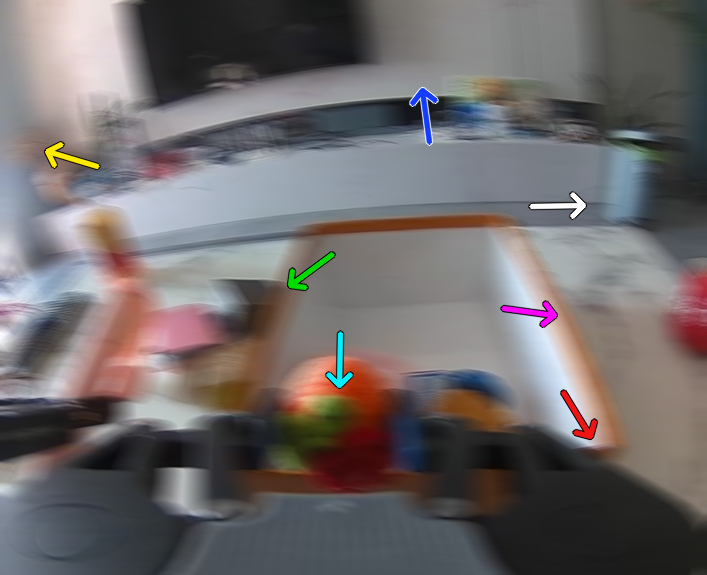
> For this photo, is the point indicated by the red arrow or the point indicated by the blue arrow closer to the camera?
the point indicated by the red arrow
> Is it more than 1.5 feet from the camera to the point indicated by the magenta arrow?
no
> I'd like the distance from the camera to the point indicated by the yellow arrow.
about 5.8 feet
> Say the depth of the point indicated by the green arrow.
about 1.1 feet
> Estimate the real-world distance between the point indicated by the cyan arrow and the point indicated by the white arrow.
about 6.3 feet
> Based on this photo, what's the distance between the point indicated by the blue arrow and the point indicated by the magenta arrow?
about 5.7 feet
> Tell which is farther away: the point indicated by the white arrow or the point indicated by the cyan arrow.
the point indicated by the white arrow
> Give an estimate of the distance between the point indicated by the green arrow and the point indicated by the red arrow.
about 0.8 feet
